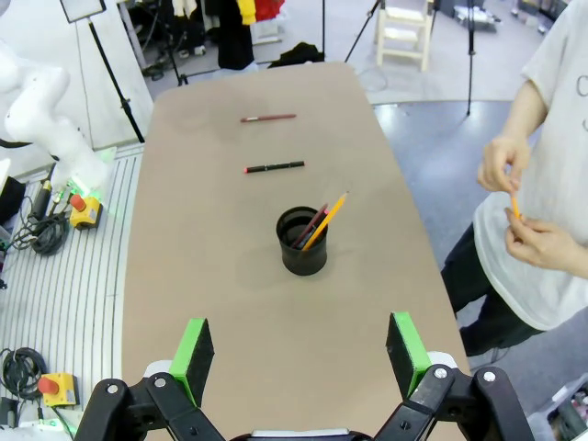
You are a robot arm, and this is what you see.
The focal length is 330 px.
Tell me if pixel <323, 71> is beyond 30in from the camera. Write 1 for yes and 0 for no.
1
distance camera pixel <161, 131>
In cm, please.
approximately 83cm
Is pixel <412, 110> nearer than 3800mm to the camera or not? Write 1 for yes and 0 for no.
1
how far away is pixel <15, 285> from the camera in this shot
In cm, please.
approximately 76cm
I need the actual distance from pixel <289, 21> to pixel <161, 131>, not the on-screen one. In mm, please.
approximately 3074mm
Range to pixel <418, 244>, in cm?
approximately 61cm
